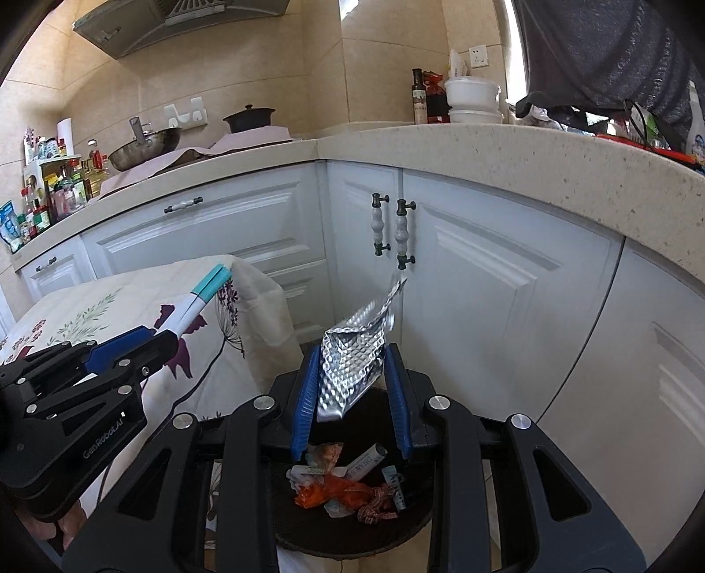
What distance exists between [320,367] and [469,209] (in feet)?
0.874

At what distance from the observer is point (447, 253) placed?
1.171ft

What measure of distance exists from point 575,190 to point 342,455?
47.2 cm

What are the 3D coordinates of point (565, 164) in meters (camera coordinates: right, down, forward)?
(0.153, -0.087, 0.138)

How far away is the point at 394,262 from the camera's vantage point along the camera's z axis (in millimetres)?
508

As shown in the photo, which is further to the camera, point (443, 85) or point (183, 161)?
point (443, 85)

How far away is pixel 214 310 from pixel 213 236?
17.96 inches

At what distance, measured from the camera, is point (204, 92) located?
2.829 ft

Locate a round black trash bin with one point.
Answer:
(309, 528)

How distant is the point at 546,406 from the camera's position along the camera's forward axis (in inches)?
9.06

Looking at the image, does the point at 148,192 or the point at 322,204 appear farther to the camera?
the point at 322,204

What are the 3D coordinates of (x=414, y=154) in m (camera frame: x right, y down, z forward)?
(0.078, -0.167, 0.316)

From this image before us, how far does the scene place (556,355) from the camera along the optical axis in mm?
214

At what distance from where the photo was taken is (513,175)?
7.52 inches

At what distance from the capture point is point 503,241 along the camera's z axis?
0.846 feet

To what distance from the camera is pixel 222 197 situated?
657 millimetres

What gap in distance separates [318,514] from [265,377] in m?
0.309
